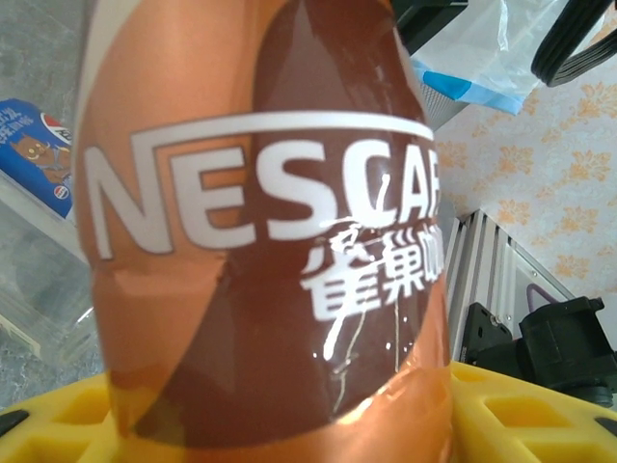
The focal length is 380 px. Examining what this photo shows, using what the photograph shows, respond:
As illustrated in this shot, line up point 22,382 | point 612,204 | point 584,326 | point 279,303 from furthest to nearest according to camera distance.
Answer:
1. point 612,204
2. point 584,326
3. point 22,382
4. point 279,303

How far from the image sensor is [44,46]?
1.140 feet

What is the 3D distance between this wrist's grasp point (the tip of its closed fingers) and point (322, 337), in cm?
4.5

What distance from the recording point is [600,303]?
320 mm

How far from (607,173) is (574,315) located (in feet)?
1.06

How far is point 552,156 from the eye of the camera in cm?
55.2

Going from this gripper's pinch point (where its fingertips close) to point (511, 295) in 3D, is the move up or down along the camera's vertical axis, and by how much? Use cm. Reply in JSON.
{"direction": "down", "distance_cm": 5.8}

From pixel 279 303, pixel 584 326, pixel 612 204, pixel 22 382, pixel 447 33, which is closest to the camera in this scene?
pixel 279 303

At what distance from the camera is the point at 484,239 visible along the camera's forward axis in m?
0.60

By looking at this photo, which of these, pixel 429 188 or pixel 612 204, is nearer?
pixel 429 188

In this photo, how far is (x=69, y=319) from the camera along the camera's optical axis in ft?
0.81

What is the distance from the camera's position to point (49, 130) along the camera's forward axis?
0.24 metres

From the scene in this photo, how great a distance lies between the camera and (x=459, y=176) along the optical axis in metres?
0.63

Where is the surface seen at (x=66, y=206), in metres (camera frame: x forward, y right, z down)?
(0.233, -0.147, -0.016)

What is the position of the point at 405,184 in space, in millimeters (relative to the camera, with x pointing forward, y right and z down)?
(63, 17, -8)

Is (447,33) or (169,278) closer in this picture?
(169,278)

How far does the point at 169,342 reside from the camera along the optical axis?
2.04 inches

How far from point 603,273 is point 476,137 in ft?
1.03

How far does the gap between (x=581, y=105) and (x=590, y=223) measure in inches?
7.45

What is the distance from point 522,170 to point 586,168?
0.266 feet

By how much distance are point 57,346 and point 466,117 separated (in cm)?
57.7

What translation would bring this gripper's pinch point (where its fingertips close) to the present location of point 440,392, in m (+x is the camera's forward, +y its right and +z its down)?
(-0.028, 0.022, -0.007)

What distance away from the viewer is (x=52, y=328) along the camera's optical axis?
24.0cm

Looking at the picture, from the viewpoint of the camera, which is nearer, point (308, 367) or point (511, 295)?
point (308, 367)

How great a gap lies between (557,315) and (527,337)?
33 mm

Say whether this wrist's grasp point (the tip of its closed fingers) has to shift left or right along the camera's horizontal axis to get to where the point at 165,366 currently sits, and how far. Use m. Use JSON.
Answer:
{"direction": "left", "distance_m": 0.020}

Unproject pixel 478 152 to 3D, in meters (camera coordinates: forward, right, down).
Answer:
(0.593, 0.275, -0.125)
